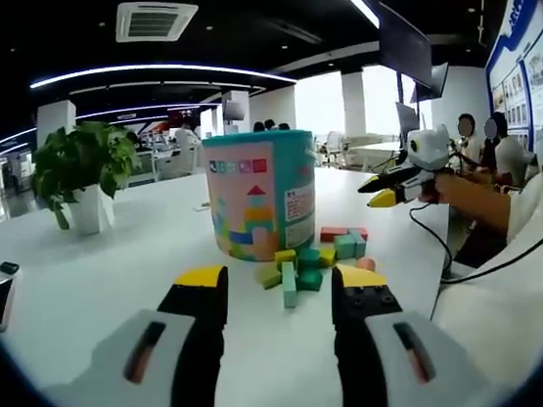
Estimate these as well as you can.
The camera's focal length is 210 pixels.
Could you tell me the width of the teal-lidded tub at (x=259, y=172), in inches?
6.6 in

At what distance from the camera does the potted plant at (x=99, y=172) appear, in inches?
14.4 in

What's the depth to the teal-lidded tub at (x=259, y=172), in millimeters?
287 mm

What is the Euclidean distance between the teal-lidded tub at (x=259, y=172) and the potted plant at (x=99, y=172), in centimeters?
41.0 cm

